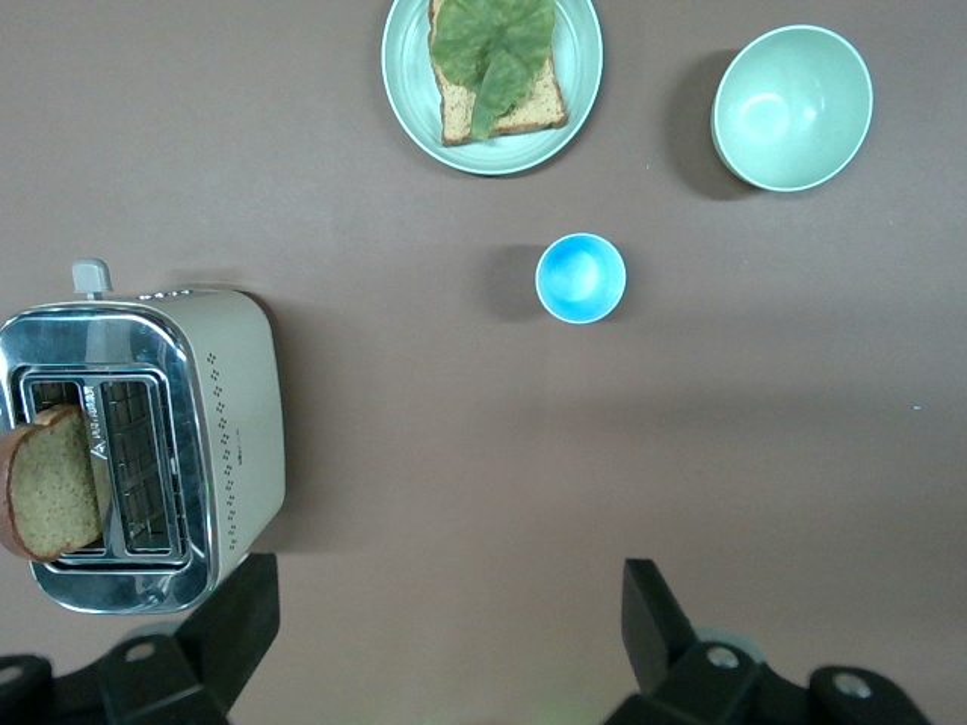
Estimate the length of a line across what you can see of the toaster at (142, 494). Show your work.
Physical size ≈ 25.5 cm
Endpoints: (142, 295), (142, 612)
Size in pixels = 612 − 295 = 317 px
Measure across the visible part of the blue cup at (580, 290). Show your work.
Physical size ≈ 8.6 cm
Endpoints: (580, 233), (580, 323)
Size in pixels = 323 − 233 = 90 px
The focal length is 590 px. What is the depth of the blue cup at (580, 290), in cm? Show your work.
Depth = focal length × physical size ÷ size in pixels = 590 × 8.6 ÷ 90 = 56.4 cm
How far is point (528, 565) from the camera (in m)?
0.646
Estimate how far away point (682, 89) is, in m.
0.548
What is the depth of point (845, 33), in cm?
53.7
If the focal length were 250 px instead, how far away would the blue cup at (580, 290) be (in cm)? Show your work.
Depth = focal length × physical size ÷ size in pixels = 250 × 8.6 ÷ 90 = 23.9 cm
